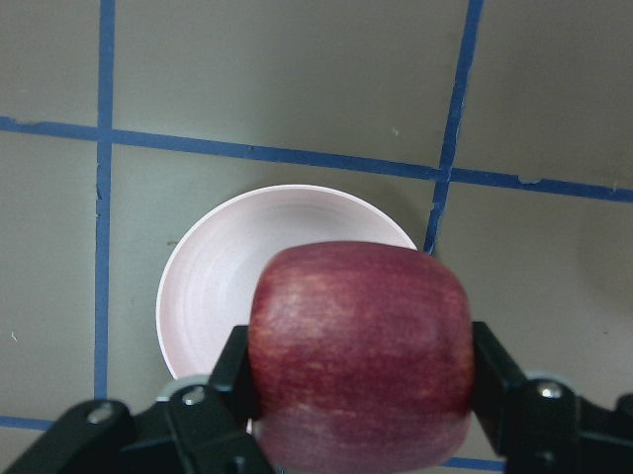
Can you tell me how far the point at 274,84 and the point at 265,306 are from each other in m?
0.22

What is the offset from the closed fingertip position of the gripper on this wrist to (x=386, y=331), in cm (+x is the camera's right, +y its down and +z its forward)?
(0.6, -1.2, -3.1)

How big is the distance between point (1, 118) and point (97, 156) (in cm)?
6.8

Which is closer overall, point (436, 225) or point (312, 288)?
point (312, 288)

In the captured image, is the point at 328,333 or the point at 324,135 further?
the point at 324,135

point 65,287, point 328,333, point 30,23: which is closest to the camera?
point 328,333

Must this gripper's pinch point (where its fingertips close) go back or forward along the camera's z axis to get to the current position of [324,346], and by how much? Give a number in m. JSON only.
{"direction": "back", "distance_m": 0.033}

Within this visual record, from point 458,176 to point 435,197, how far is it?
0.02 m

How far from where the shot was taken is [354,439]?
127 mm

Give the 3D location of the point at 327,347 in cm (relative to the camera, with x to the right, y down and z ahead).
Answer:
(0.1, 3.1, 12.6)

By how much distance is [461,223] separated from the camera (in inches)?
13.30

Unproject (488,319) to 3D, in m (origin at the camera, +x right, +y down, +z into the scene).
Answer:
(0.126, 0.065, 0.356)

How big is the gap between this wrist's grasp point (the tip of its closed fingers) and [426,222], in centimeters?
19.5

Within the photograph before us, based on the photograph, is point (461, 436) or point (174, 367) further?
point (174, 367)

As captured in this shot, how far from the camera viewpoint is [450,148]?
1.067 ft

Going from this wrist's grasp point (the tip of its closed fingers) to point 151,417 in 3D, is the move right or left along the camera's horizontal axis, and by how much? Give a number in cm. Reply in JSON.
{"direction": "left", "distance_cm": 5.1}

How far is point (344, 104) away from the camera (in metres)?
0.32

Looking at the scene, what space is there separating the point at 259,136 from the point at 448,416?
24.0cm

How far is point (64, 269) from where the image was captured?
0.34 m

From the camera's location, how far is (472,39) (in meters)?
0.31

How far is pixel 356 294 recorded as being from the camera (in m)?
0.13

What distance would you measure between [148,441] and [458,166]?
0.921ft

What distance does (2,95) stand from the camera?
12.28 inches

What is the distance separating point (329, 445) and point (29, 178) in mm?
304

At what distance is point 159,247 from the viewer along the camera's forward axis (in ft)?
1.11

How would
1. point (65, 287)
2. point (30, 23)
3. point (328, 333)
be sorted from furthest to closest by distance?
point (65, 287) → point (30, 23) → point (328, 333)

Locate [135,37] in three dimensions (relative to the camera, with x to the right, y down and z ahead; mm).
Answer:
(-125, -131, 305)
